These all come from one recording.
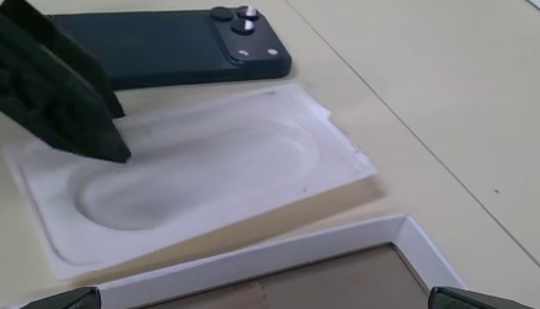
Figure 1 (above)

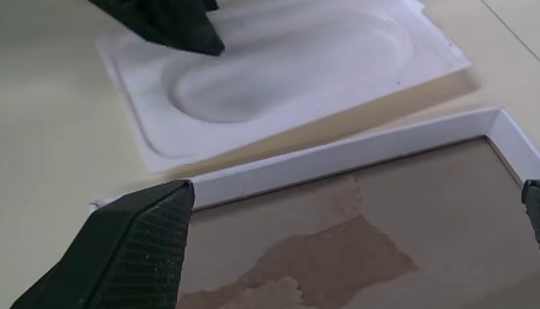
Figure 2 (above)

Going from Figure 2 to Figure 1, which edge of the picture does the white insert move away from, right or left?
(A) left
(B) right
B
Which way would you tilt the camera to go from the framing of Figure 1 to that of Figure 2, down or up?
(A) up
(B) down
B
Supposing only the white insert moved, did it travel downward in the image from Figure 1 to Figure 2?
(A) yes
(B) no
B
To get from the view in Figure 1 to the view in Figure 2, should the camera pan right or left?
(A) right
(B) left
B
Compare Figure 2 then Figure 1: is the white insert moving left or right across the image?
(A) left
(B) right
A
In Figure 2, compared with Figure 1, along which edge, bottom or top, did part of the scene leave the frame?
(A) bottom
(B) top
B
